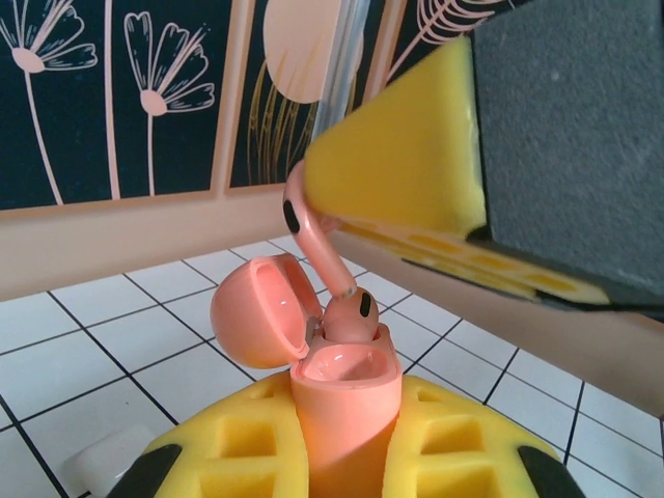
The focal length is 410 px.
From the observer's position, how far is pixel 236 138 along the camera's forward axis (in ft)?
2.298

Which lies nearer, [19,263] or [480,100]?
[480,100]

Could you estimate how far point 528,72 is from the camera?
65 millimetres

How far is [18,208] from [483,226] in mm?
570

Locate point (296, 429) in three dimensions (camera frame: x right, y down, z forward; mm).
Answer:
(-6, 29, 67)

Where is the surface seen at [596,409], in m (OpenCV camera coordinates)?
(0.367, 0.218, 0.561)

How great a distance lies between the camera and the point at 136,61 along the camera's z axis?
0.519m

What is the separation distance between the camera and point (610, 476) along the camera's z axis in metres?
0.451

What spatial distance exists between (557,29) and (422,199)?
0.112ft

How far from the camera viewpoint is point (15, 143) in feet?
1.478

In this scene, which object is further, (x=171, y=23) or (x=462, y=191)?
(x=171, y=23)

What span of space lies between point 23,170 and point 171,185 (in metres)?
0.199

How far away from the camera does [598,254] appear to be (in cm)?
6.3

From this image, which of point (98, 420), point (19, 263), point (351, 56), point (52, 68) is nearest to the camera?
point (98, 420)

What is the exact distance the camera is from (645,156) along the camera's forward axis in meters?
0.063

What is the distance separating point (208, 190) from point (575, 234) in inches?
26.98

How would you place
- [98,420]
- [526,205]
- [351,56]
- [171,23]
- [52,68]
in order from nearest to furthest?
[526,205]
[98,420]
[52,68]
[171,23]
[351,56]

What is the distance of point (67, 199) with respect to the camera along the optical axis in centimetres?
51.8

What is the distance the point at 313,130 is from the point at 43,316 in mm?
590

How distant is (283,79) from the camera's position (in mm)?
735

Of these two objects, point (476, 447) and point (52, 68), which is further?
point (52, 68)

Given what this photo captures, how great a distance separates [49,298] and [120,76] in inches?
11.60

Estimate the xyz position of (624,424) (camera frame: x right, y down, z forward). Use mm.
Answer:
(393, 232, 543)
